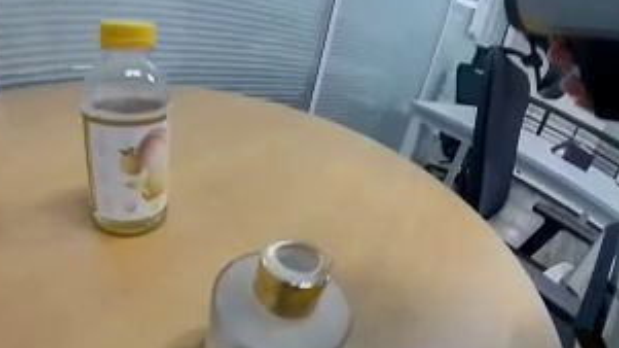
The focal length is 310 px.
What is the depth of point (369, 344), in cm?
20.9
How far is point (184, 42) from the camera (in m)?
0.805
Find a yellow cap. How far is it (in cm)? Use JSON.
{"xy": [116, 36], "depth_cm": 18.5}
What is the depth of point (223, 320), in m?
0.122
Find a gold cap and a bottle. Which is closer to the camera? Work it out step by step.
Gold cap: pixel (290, 285), depth ≈ 11.5 cm
Bottle: pixel (126, 91), depth ≈ 20.5 cm
Depths: 11.5 < 20.5
Answer: gold cap
